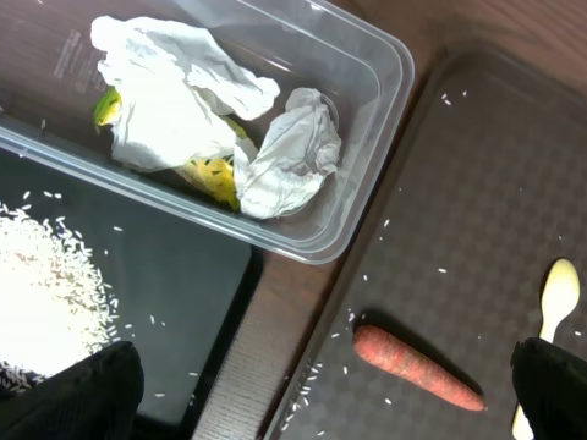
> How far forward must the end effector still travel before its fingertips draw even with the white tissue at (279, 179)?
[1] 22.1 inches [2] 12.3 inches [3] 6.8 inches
3
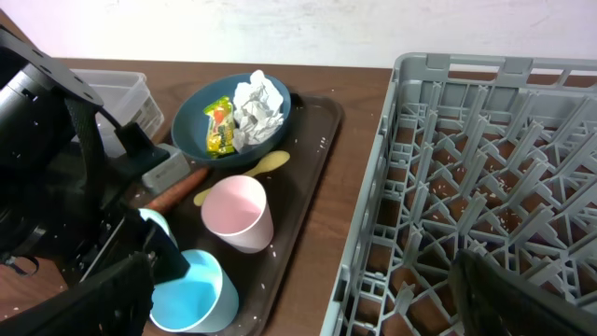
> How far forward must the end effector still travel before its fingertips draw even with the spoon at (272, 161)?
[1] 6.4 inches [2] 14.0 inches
2
